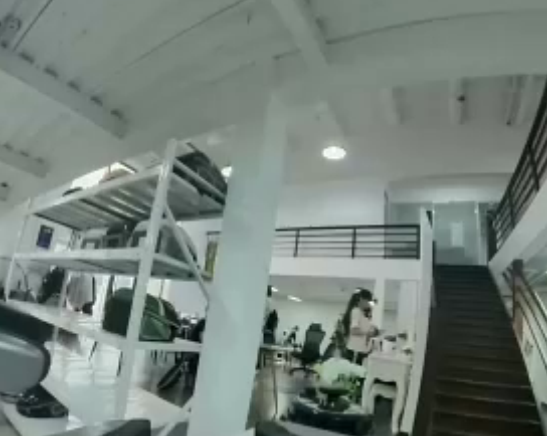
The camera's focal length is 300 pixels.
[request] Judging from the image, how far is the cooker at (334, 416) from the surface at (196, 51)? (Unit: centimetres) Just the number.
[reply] 224.6
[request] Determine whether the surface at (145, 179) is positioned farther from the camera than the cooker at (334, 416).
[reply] Yes
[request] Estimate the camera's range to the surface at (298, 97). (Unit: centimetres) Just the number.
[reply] 204.7
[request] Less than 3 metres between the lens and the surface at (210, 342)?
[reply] Yes
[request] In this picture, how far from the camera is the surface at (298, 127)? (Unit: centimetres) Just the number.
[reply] 785.5
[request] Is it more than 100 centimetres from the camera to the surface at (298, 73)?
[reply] Yes
